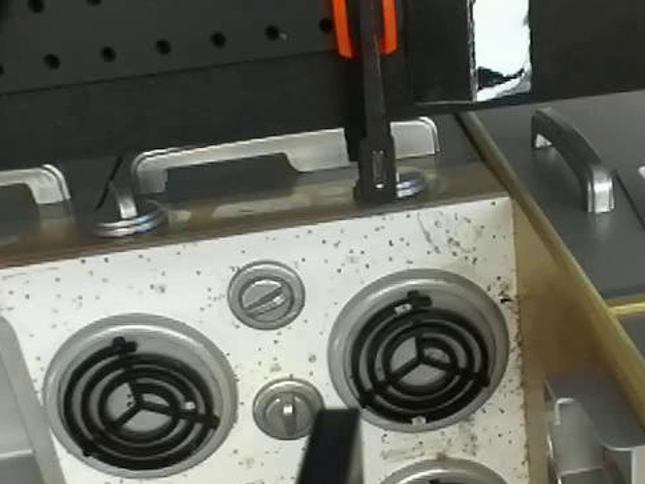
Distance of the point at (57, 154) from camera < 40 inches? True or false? true
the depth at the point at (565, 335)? approximately 22.9 inches
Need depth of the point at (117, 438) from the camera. approximately 28.7 inches
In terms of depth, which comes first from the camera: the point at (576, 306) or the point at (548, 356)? the point at (576, 306)
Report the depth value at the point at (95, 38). approximately 19.1 inches
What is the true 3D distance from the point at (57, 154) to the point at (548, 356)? approximately 12.8 inches
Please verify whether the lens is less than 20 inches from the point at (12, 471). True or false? false
